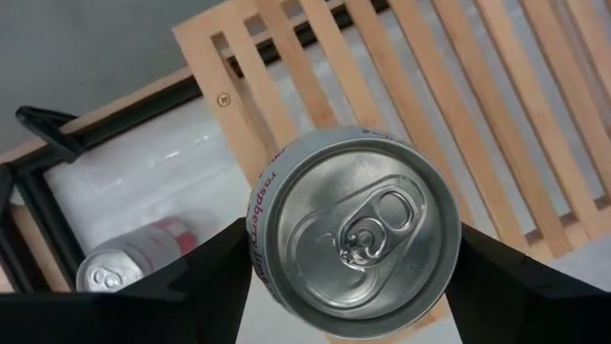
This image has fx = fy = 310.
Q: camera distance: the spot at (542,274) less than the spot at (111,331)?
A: No.
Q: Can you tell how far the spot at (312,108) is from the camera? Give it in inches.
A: About 8.1 in.
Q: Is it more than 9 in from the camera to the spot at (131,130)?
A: Yes.
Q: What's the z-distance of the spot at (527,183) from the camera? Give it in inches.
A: About 8.2 in.
